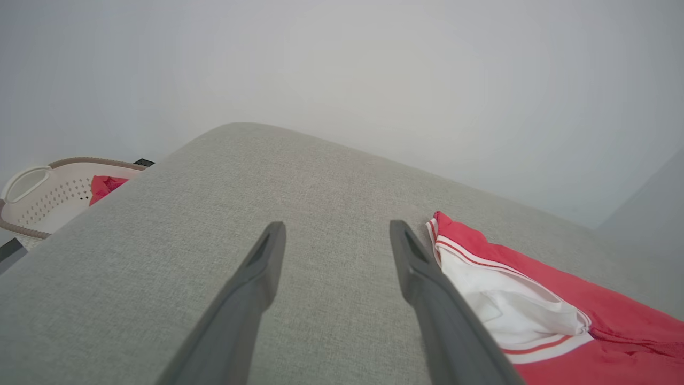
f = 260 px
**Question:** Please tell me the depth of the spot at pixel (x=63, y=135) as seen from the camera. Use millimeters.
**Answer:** 610 millimeters

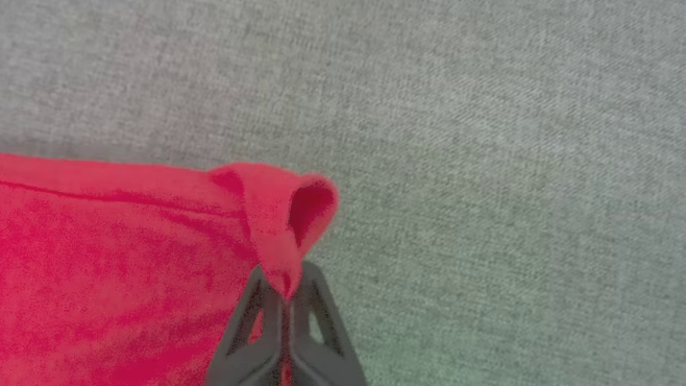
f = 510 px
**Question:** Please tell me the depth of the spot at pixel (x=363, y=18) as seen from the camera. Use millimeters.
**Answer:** 126 millimeters

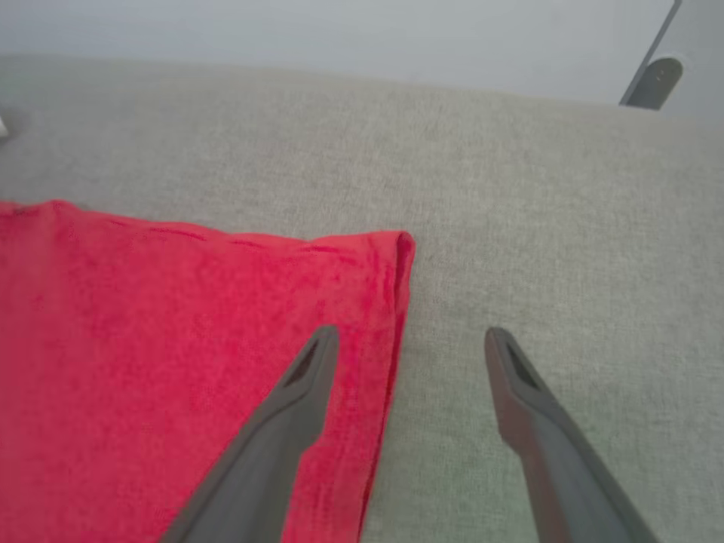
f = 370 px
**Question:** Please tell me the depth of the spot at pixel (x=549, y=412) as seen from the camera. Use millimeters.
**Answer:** 71 millimeters

